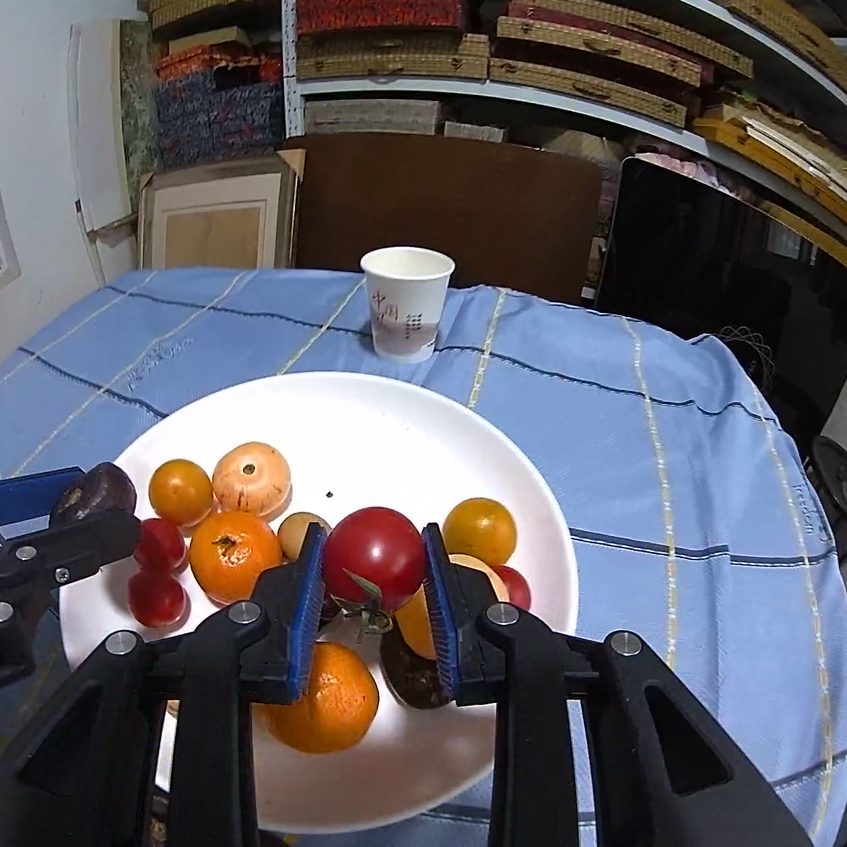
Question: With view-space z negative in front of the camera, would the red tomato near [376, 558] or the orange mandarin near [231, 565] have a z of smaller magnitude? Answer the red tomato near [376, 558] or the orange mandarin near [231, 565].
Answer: the red tomato

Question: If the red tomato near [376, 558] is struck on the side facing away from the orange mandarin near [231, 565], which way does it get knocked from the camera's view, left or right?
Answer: left

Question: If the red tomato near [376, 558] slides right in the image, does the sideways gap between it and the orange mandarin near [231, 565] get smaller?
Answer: no

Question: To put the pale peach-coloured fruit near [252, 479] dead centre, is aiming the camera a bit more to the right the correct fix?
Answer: no

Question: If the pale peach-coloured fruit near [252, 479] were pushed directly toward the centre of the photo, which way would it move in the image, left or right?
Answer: right

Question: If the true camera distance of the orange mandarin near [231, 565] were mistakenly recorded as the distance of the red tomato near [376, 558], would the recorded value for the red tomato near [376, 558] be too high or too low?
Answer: too high

